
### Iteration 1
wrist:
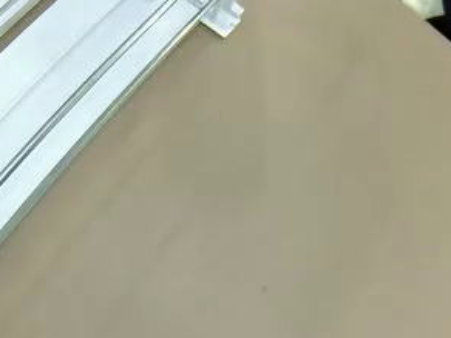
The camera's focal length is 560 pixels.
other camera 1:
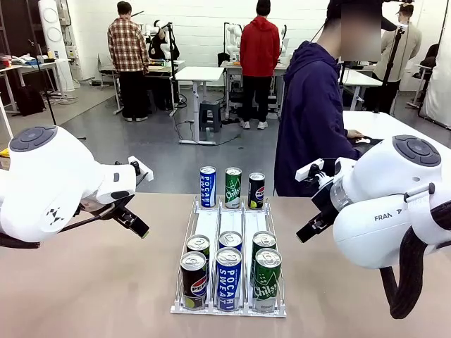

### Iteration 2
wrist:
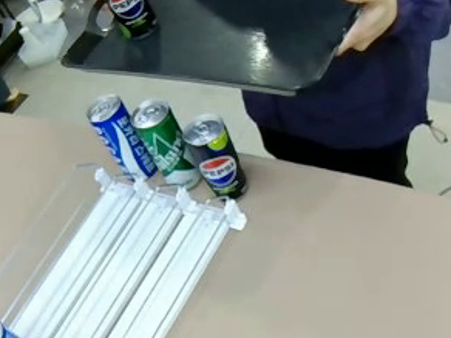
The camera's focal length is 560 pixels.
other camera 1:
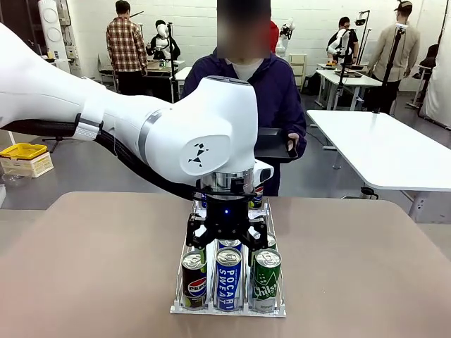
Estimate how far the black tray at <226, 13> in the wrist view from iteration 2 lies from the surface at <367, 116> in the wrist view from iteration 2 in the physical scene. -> 0.287 m
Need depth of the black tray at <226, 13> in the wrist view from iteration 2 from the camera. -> 0.644 m
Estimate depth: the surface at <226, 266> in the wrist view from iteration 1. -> 0.262 m
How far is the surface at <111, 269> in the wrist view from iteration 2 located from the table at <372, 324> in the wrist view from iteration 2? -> 0.339 m
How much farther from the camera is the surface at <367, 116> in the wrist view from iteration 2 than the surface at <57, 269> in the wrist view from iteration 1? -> 0.575 m
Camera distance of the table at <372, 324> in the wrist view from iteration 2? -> 0.564 m
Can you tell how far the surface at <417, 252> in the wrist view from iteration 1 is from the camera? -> 0.295 m
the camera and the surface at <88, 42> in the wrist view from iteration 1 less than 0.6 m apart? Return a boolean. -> true
